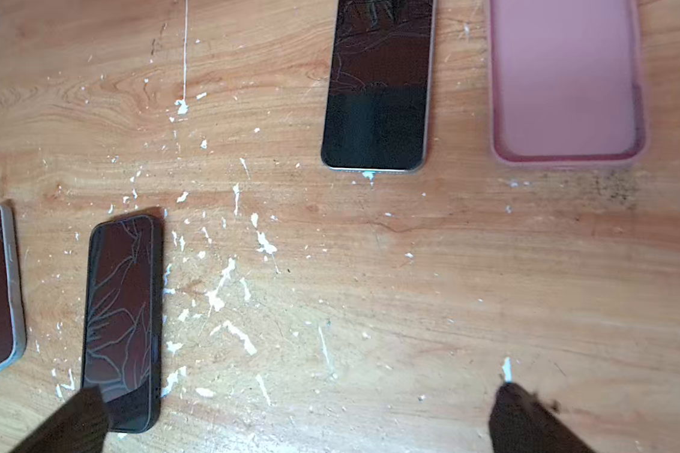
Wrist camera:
Operator: Which way should I slide the picture under the crop box to centre the dark phone case @ <142, 215>, left or right?
Robot: right
Operator: Would the pink phone case @ <566, 110> be in the half of this photo touching the neighbouring image if the neighbour went on the right?
Robot: yes
